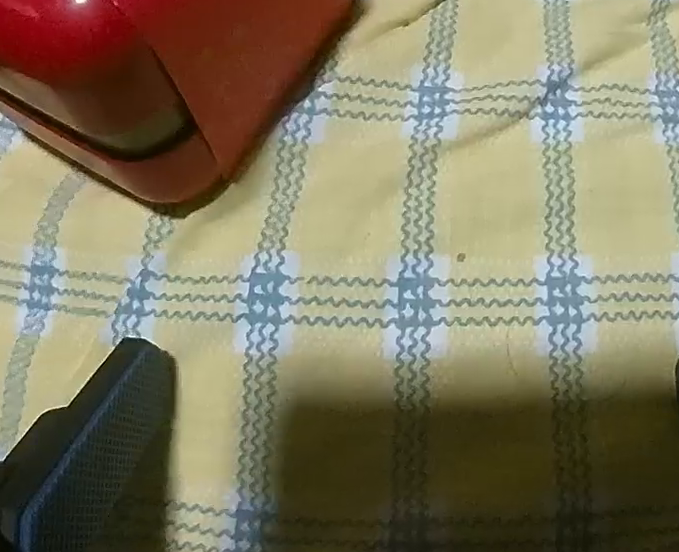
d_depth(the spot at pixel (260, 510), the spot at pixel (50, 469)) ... 3.3cm
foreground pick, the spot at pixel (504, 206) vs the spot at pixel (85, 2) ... the spot at pixel (85, 2)
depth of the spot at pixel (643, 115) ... 12.5cm
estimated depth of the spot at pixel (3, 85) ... 10.8cm
